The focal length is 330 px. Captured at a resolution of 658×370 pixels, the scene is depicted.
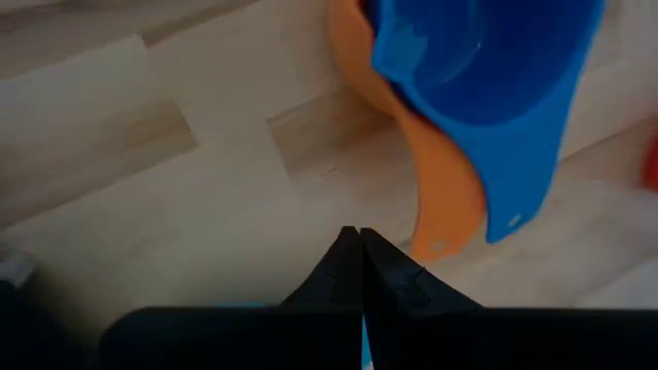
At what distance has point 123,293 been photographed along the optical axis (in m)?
0.153

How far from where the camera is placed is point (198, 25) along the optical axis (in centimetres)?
12.5

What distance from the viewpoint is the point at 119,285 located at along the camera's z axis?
0.496 feet

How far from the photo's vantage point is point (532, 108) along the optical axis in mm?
113

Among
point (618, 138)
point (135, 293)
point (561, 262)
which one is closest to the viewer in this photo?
point (135, 293)

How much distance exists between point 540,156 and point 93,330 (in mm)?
209

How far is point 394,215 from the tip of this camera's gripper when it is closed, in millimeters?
79

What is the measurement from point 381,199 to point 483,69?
78mm

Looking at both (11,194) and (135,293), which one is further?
(135,293)

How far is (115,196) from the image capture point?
0.138 meters

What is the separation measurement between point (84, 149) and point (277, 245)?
0.298 ft

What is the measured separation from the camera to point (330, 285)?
6.6 centimetres

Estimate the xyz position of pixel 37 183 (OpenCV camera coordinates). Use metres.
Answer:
(-0.114, -0.002, 0.127)

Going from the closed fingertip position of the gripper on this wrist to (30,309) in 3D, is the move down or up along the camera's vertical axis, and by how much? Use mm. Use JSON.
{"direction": "down", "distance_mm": 27}

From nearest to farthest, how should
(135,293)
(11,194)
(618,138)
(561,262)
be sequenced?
(11,194) < (135,293) < (618,138) < (561,262)

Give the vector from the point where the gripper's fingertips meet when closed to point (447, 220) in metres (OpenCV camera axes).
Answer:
(0.035, -0.007, 0.020)

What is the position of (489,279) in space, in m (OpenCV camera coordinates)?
(0.110, 0.063, 0.230)

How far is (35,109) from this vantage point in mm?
119

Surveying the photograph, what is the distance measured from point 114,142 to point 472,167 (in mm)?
137

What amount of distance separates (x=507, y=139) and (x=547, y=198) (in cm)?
13.4

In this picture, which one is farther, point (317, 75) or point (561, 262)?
point (561, 262)

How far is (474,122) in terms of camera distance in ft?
0.370

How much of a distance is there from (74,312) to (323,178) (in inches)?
5.09

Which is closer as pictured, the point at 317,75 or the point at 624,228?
the point at 317,75

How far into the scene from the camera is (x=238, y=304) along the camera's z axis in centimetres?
17.4

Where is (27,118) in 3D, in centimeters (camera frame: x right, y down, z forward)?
(-11.0, -2.5, 11.9)

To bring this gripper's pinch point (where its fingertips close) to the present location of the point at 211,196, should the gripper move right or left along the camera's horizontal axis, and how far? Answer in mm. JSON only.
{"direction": "left", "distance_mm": 64}
